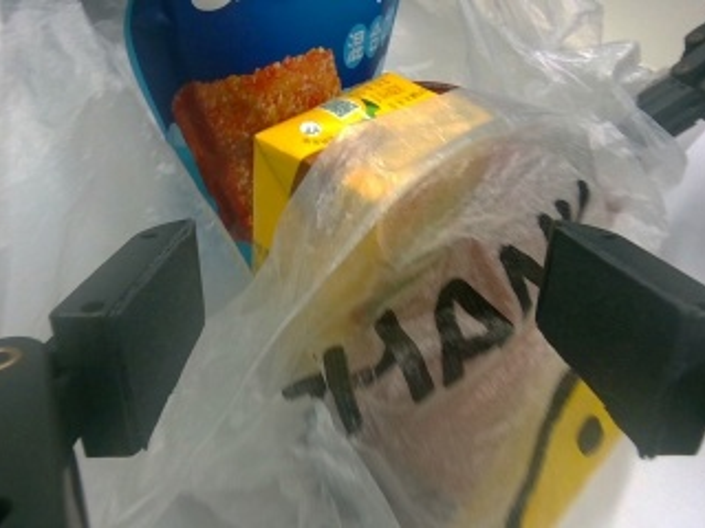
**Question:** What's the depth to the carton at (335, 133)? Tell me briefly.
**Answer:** 0.126 metres, roughly.

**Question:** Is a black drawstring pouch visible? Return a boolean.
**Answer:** False

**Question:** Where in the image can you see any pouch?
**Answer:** (203, 34)

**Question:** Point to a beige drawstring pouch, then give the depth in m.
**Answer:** I'd need a view that shows the beige drawstring pouch, and this one doesn't.

